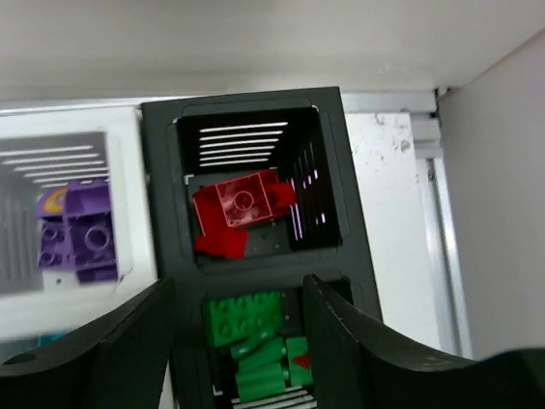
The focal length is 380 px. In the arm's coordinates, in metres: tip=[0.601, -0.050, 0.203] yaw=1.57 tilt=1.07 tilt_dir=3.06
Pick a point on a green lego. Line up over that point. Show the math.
Green lego: at (234, 318)
Going straight down, the gripper lands at: (230, 288)
Offset right in the picture ~ 0.009 m
Offset up in the picture ~ -0.016 m
Picture right, in the arm's axes = (cos(yaw), sin(yaw)) = (cos(1.57), sin(1.57)) = (0.001, 1.000)
Picture up, in the arm's axes = (-sin(yaw), cos(yaw)) = (-1.000, 0.001)
Move = offset right * picture right + offset up * picture up = 0.009 * (0.001, 1.000) + (-0.016) * (-1.000, 0.001) = (0.016, 0.009) m
Goal = tip + move = (0.601, -0.050) + (0.016, 0.009) = (0.617, -0.041) m
Distance to move = sqrt(0.016**2 + 0.009**2) = 0.018 m
Lined up to begin with (within 0.02 m)? 0.018 < 0.02, so yes
